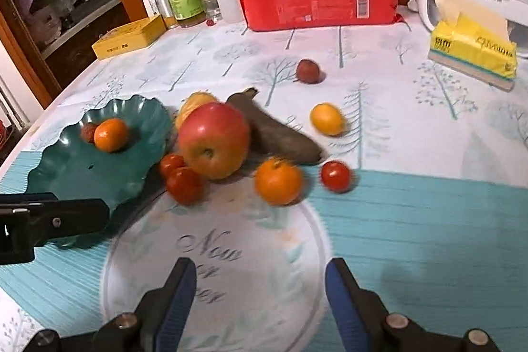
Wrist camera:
Does the width of the red apple at (215, 133) exceed 40 mm? (yes/no) -> Yes
The red apple at (215, 133) and the yellow tissue pack at (467, 47): which is further from the camera? Reply in plain English. -> The yellow tissue pack, it's more distant.
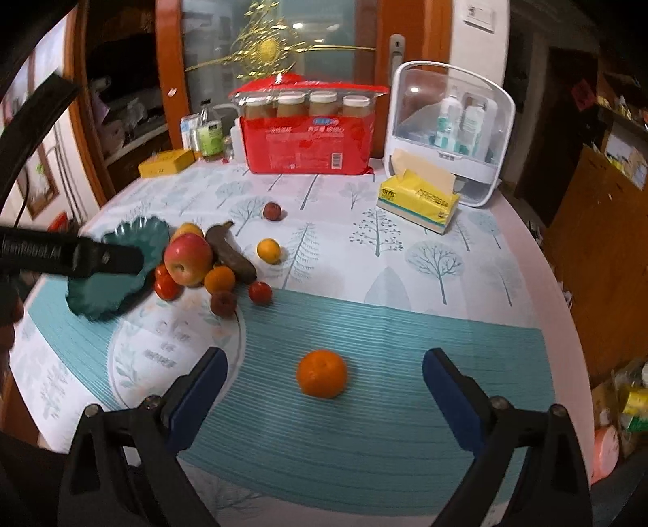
The yellow tissue pack at (419, 194) and the red apple at (187, 255): which is further from the camera? Reply in plain English. -> The yellow tissue pack, it's more distant.
